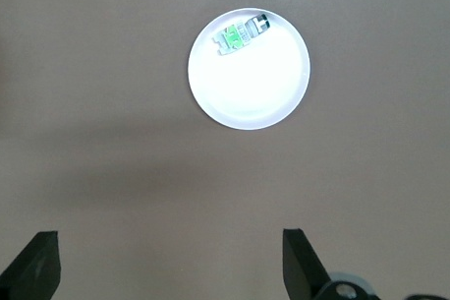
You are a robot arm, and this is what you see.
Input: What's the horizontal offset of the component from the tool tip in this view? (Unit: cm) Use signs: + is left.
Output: -7.3
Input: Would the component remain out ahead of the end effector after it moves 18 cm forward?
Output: yes
